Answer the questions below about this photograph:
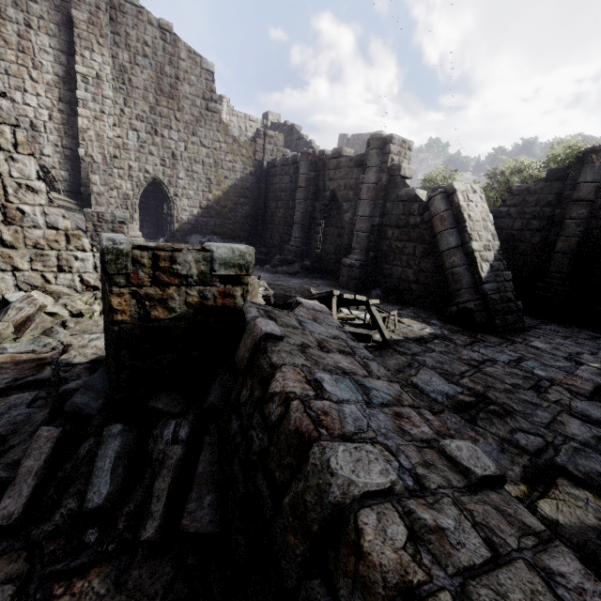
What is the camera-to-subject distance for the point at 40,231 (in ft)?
21.2

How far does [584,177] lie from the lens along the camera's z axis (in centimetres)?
1040

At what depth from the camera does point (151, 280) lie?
2701 millimetres

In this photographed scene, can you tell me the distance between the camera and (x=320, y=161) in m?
14.8

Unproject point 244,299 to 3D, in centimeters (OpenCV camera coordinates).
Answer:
(-61, -2, 327)

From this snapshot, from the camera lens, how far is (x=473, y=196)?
955 cm

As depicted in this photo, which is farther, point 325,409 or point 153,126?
point 153,126

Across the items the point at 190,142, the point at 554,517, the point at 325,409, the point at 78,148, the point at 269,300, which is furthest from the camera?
the point at 190,142

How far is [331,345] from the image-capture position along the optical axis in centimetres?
285

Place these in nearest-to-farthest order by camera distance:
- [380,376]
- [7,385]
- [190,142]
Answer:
[380,376], [7,385], [190,142]

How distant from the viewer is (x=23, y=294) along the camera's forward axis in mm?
5875

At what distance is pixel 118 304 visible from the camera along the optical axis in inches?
103

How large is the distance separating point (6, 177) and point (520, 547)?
901cm

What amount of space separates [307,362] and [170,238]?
1727 centimetres

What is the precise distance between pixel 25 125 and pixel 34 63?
2.48m

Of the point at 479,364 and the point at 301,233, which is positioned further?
the point at 301,233

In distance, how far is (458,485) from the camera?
66.7 inches

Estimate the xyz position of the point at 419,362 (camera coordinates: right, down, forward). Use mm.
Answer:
(2356, 1239, 5961)

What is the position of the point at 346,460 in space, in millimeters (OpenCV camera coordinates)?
(223, 770, 1444)

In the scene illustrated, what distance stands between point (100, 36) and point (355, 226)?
45.5 ft

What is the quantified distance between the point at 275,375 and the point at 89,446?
198 centimetres

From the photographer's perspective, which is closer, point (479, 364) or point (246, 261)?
point (246, 261)

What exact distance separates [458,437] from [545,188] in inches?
489
